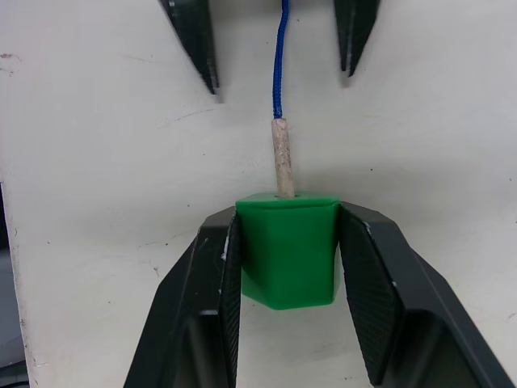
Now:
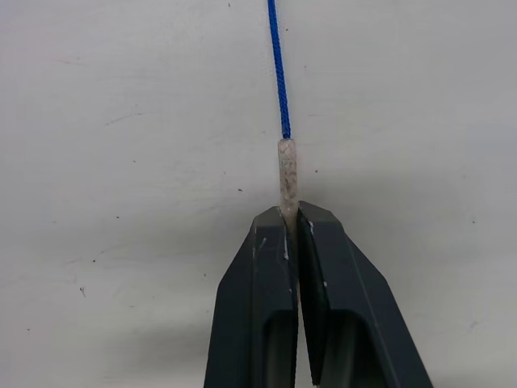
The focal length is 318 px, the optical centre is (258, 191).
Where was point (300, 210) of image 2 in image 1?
on the gripper
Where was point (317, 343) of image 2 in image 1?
on the gripper
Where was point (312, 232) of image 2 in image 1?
on the gripper
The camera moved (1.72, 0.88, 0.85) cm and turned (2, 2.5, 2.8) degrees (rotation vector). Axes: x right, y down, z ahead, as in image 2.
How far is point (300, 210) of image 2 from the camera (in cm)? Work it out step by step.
In image 1: it moves with the camera, so can't triangulate
Depth by eye: about 9.3 cm
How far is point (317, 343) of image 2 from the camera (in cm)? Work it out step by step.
In image 1: it moves with the camera, so can't triangulate
Depth by eye: about 6.8 cm
